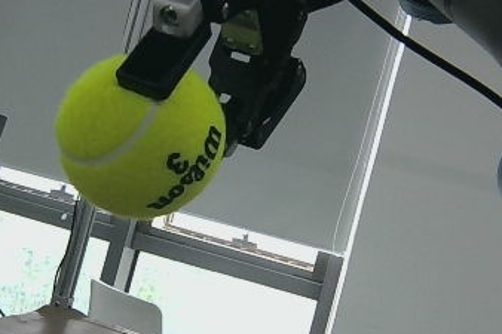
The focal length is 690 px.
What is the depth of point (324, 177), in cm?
250.4
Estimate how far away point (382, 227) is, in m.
2.346
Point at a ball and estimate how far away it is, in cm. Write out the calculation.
Location: (141, 155)
Endpoints: (55, 120), (221, 158)
Size in pixels = √((221 − 55)² + (158 − 120)²) = 170 px
Actual size ≈ 6.5 cm
Distance from the camera = focal length × actual size ÷ size in pixels = 690 × 6.5 ÷ 170 = 26.4 cm
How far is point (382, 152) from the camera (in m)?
2.378
